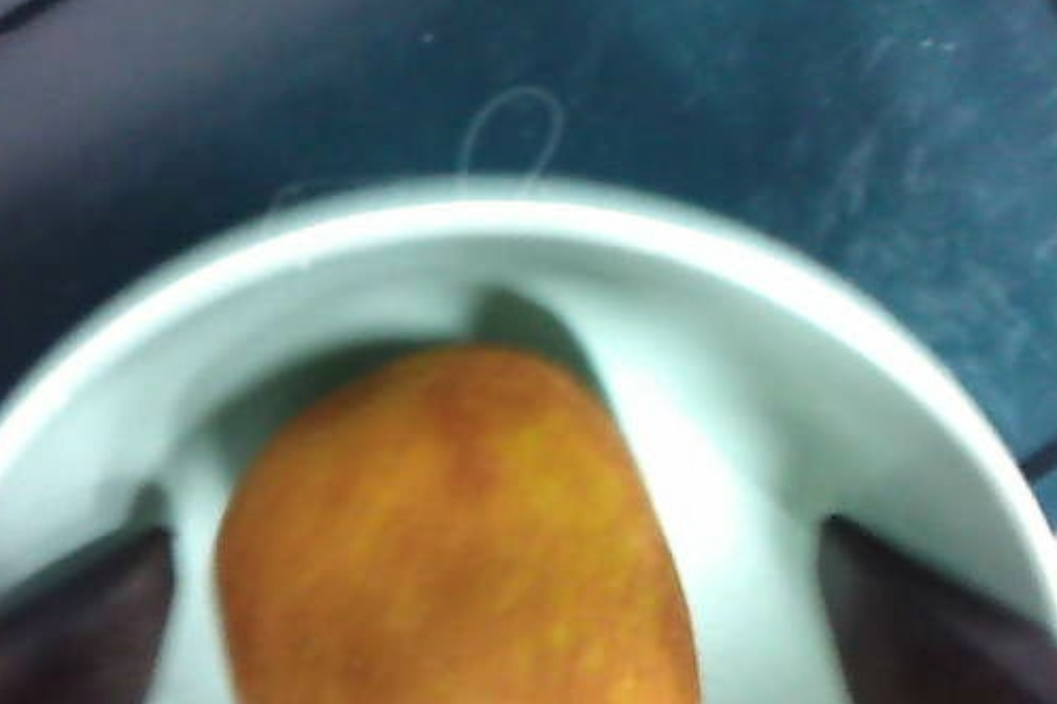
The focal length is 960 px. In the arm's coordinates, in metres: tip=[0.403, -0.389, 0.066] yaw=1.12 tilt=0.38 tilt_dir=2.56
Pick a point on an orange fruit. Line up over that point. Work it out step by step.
Orange fruit: pixel (454, 594)
Spot straight below the gripper: (508, 548)
Error right in the picture ≈ -0.007 m
Error up in the picture ≈ -0.001 m
Picture right, in the arm's axes = (cos(yaw), sin(yaw)) = (cos(1.12), sin(1.12)) = (0.436, 0.900)
Picture up, in the arm's axes = (-sin(yaw), cos(yaw)) = (-0.900, 0.436)
Move = error right × picture right + error up × picture up = -0.007 × (0.436, 0.900) + (-0.001) × (-0.900, 0.436) = (-0.002, -0.007) m
Target = tip + move = (0.403, -0.389) + (-0.002, -0.007) = (0.401, -0.396) m
Length of the move = √((-0.002)² + (-0.007)²) = 0.007 m
Already lined up (within 0.02 m)? 0.007 < 0.02, so yes
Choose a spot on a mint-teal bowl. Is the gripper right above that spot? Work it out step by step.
Mint-teal bowl: pixel (507, 220)
Spot straight below the gripper: (508, 548)
Error right in the picture ≈ 0.000 m
Error up in the picture ≈ 0.041 m
Picture right, in the arm's axes = (cos(yaw), sin(yaw)) = (cos(1.12), sin(1.12)) = (0.436, 0.900)
Picture up, in the arm's axes = (-sin(yaw), cos(yaw)) = (-0.900, 0.436)
Move = error right × picture right + error up × picture up = 0.000 × (0.436, 0.900) + 0.041 × (-0.900, 0.436) = (-0.037, 0.018) m
Target = tip + move = (0.403, -0.389) + (-0.037, 0.018) = (0.366, -0.371) m
Length of the move = √((-0.037)² + 0.018²) = 0.041 m
Lined up (within 0.02 m)? 0.041 ≥ 0.02, so no
